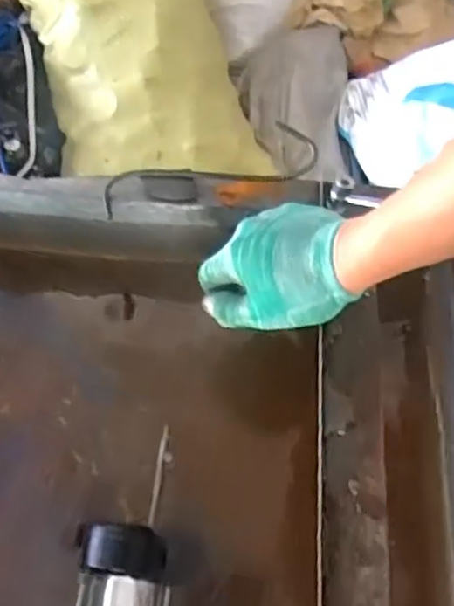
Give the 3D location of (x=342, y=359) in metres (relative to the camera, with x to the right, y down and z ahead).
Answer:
(0.091, 0.043, 0.528)

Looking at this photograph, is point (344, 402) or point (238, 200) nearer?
point (344, 402)

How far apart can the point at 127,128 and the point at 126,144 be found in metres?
0.037

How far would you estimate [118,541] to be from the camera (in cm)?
52.6

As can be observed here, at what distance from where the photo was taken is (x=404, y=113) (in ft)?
4.227

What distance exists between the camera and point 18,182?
2.005ft

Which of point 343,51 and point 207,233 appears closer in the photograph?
point 207,233

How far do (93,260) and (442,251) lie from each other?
0.386 metres

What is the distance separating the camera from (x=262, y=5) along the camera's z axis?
153.3 centimetres

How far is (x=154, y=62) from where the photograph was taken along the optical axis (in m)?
1.286

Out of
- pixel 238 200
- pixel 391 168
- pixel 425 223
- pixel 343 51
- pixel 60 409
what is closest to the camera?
pixel 425 223

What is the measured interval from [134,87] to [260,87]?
37.5 centimetres

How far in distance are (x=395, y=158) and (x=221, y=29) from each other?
52.2 centimetres

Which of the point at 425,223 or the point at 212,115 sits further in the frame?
the point at 212,115

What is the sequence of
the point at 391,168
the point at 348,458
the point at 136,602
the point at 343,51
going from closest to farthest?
1. the point at 348,458
2. the point at 136,602
3. the point at 391,168
4. the point at 343,51

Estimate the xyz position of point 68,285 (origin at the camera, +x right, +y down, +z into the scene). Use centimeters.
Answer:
(-18.5, -2.2, 76.4)

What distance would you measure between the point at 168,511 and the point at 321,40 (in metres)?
1.294

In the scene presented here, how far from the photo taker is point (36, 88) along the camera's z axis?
4.423 ft

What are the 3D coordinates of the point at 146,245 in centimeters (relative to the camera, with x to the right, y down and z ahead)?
(-8.3, -6.0, 67.0)

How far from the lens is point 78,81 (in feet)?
4.225

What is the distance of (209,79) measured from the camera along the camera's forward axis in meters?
1.389

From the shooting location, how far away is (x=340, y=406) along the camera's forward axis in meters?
0.516

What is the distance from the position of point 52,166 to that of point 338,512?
47.78 inches
